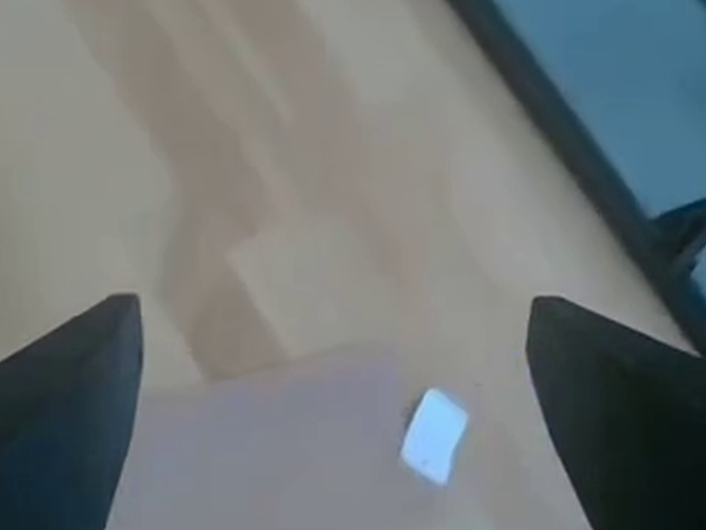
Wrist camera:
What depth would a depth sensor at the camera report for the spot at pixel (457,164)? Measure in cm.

I'd estimate 49.3 centimetres.

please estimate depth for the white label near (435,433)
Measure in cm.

The white label near (435,433) sits about 44.0 centimetres away.

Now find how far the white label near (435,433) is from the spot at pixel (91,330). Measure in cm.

37.3 centimetres

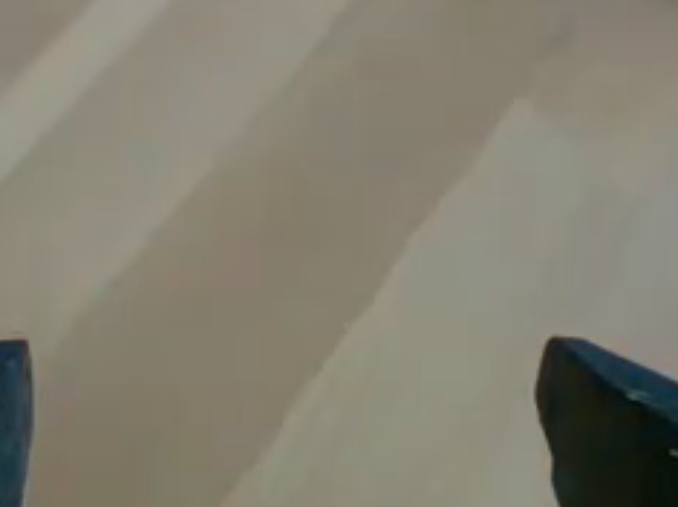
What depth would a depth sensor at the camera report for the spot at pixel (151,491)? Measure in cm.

I'd estimate 19.3 centimetres.

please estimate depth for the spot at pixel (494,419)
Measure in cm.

The spot at pixel (494,419) sits about 23.2 centimetres away.

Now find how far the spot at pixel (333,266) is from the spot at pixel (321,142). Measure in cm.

3.0 centimetres

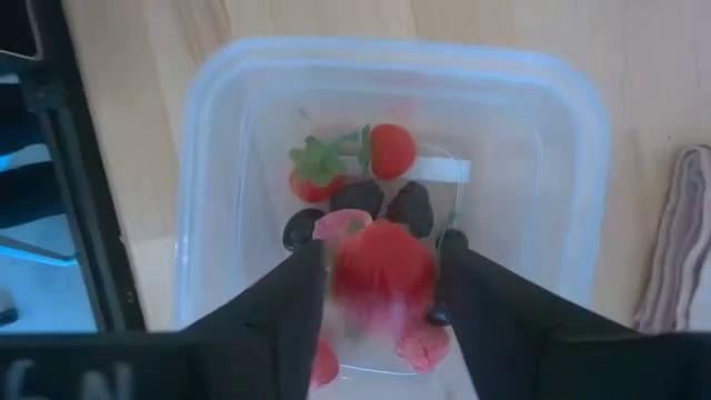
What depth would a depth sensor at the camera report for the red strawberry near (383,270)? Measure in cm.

I'd estimate 10.9 centimetres.

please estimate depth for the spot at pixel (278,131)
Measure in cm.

The spot at pixel (278,131) sits about 19.2 centimetres away.

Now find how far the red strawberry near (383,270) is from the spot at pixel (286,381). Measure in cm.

5.0 centimetres

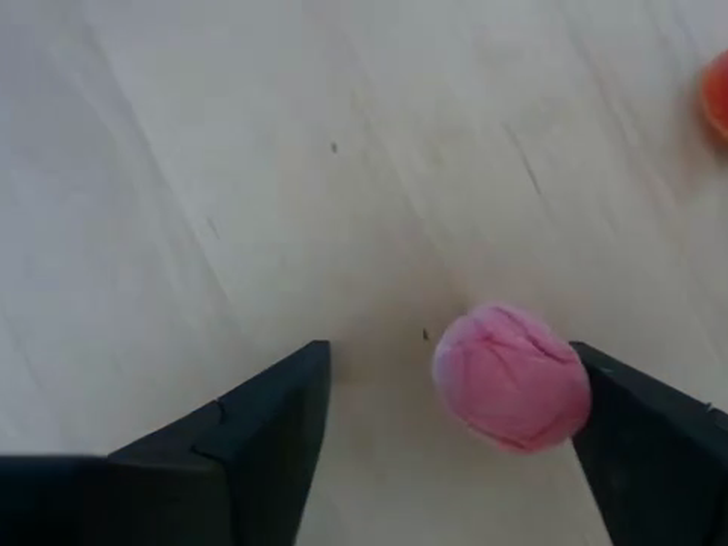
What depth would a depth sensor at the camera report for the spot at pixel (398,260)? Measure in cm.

I'd estimate 11.4 centimetres.

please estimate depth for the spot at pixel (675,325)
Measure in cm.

The spot at pixel (675,325) sits about 10.8 centimetres away.

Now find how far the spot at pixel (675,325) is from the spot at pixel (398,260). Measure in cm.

6.6 centimetres

